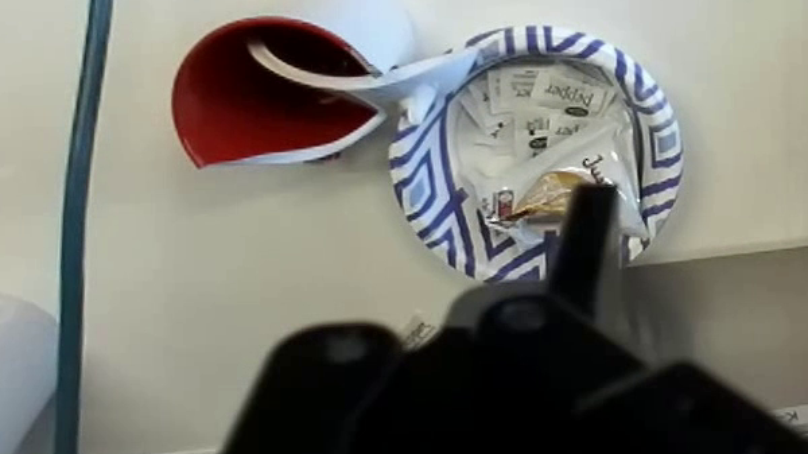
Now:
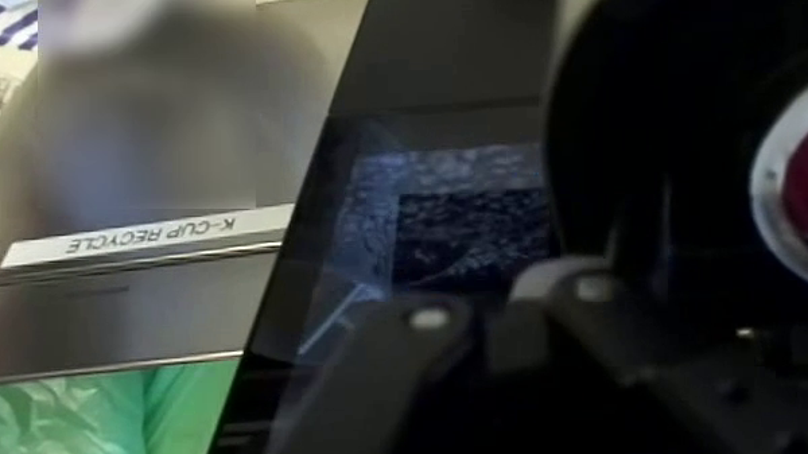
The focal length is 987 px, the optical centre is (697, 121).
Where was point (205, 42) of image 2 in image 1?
[654, 283]
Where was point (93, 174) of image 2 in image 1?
hidden
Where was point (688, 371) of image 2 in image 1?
on the gripper
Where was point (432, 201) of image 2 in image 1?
out of view
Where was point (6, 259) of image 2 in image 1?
hidden
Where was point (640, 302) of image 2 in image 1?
on the gripper
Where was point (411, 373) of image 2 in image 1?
on the gripper
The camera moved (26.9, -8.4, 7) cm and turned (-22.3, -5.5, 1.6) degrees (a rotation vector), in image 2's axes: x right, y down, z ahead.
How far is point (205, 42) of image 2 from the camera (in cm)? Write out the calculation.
In image 1: (654, 283)
Lens distortion: small
With the camera's turn undone = (654, 283) rotated by (22.3, 5.5, -1.6) degrees = (749, -107)
Parallax in x = 749 - 205 = 544 px
Pixels from centre = 749 - 697 = 52 px
Depth = (focal length · move right - pixels from centre · move ahead) / parallax = (987 · 26.9 - 52 · 7) / 544 = (26550.3 - 364) / 544 = 26186.3 / 544 = 48.1 cm
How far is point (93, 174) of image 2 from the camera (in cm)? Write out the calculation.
In image 1: hidden, so can't triangulate
Depth ≈ 42.1 cm
